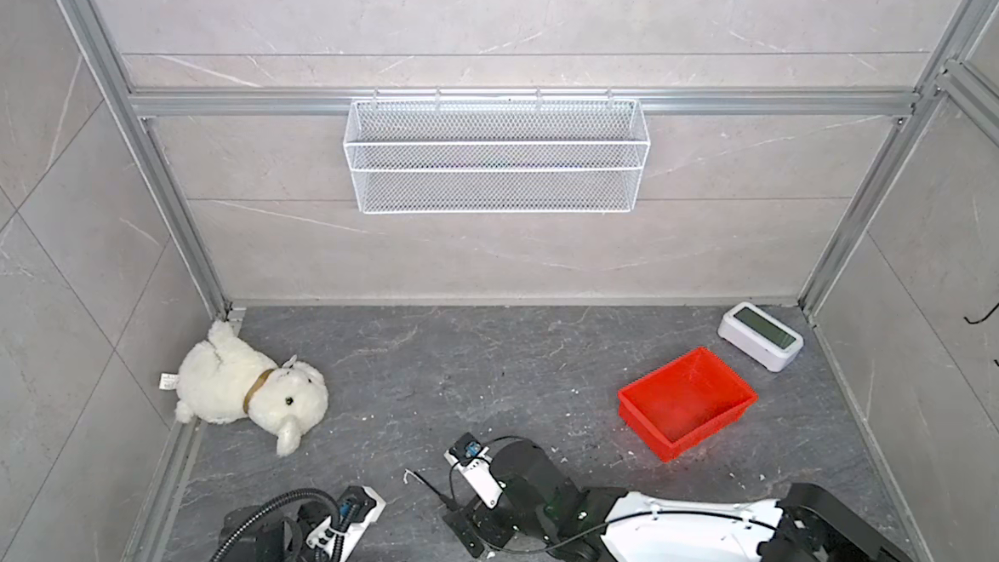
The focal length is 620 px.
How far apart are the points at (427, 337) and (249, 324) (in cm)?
35.1
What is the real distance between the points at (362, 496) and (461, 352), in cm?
51.2
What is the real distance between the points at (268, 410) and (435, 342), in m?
0.330
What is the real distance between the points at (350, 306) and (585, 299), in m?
0.477
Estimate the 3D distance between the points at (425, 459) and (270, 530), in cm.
42.3
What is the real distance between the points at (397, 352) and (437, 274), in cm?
18.5
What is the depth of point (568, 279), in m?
1.226
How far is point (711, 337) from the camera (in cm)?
118.5
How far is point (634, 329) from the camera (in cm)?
119.6
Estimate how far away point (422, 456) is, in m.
1.014
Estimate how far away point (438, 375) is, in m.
1.123
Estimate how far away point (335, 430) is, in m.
1.045
